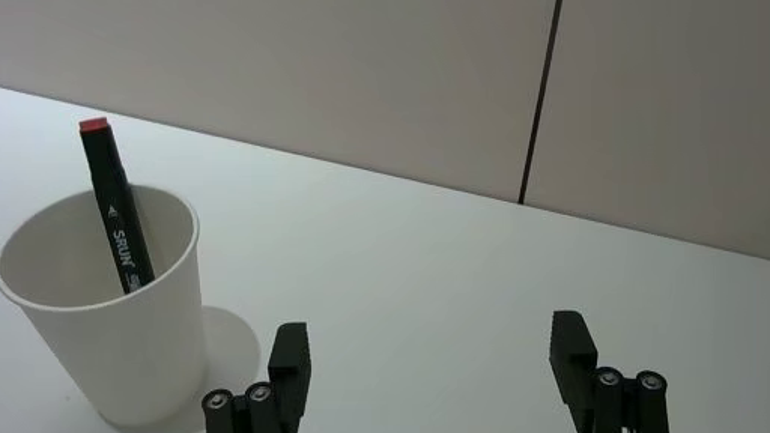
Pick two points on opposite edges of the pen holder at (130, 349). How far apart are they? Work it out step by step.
True size: about 12.5 cm
Edge pixels: (58, 202), (200, 379)
Size in the image = sqrt((200 - 58)^2 + (379 - 202)^2) = 227 px
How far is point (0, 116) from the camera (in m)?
0.576
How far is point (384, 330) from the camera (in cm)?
39.6
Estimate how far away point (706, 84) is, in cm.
39.8
